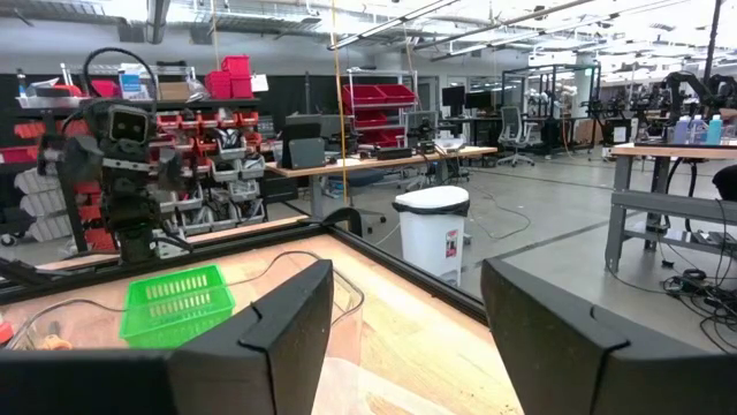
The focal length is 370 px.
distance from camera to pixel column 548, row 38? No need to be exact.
I'd say 5.3 meters.
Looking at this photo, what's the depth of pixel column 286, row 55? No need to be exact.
Estimated at 5.1 meters.
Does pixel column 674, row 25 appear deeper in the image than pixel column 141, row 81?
yep
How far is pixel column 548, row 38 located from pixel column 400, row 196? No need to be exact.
They're about 4.6 meters apart.
